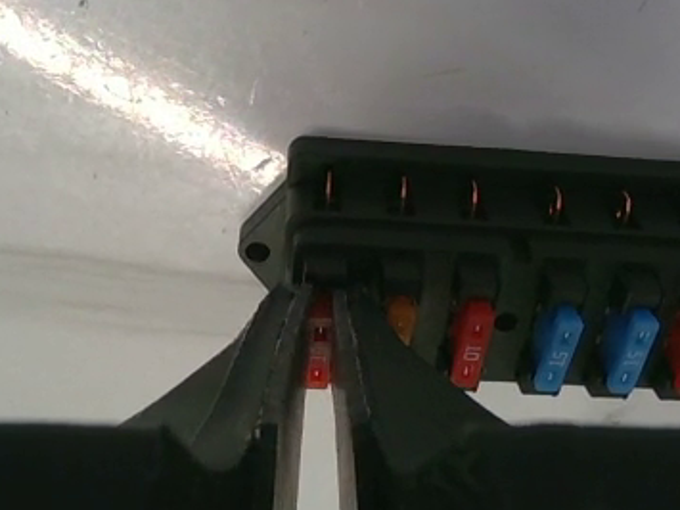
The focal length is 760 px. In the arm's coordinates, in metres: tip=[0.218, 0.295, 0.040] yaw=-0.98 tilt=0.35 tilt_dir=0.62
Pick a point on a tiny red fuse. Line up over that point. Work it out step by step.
Tiny red fuse: at (320, 309)
Where the gripper would land: (304, 299)
Error right in the picture ≈ 0.003 m
Error up in the picture ≈ -0.001 m
Picture right, in the arm's axes = (cos(yaw), sin(yaw)) = (cos(-0.98), sin(-0.98)) = (0.557, -0.830)
Picture up, in the arm's axes = (-sin(yaw), cos(yaw)) = (0.830, 0.557)
Move = error right × picture right + error up × picture up = 0.003 × (0.557, -0.830) + (-0.001) × (0.830, 0.557) = (0.001, -0.003) m
Target = tip + move = (0.218, 0.295) + (0.001, -0.003) = (0.219, 0.292) m
Distance to move = √(0.001² + (-0.003)²) = 0.003 m
Lined up before the move (within 0.02 m)? 0.003 < 0.02, so yes
